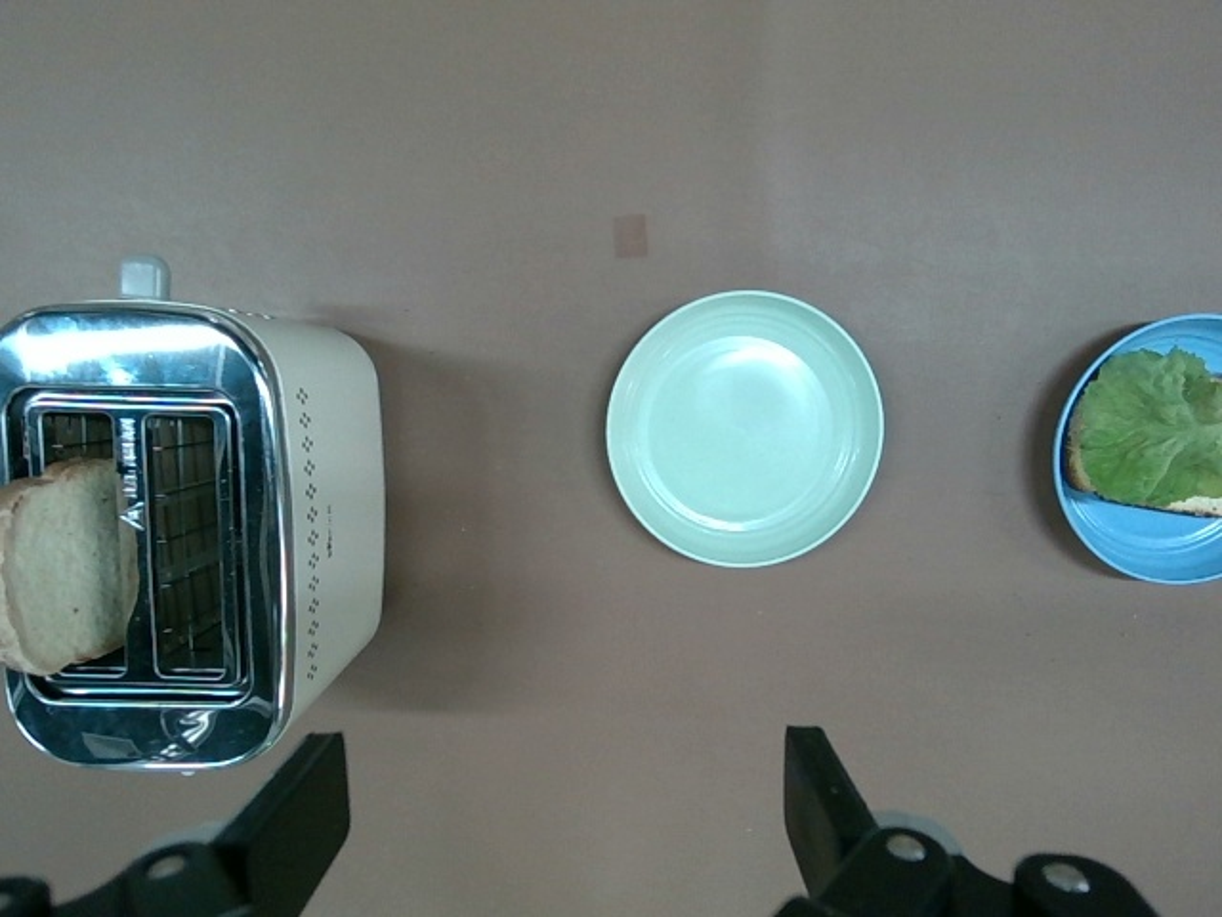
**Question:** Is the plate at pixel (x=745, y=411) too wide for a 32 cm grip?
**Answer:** No.

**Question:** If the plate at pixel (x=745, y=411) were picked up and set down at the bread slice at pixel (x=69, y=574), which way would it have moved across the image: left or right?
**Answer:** Left.

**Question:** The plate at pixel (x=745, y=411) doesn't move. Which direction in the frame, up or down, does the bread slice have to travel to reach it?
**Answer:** Up.

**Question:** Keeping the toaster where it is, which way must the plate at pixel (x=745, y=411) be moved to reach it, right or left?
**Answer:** Left.

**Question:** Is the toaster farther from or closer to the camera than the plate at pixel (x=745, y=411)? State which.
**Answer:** Closer.

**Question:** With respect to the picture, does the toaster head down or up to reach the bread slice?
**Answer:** Down.

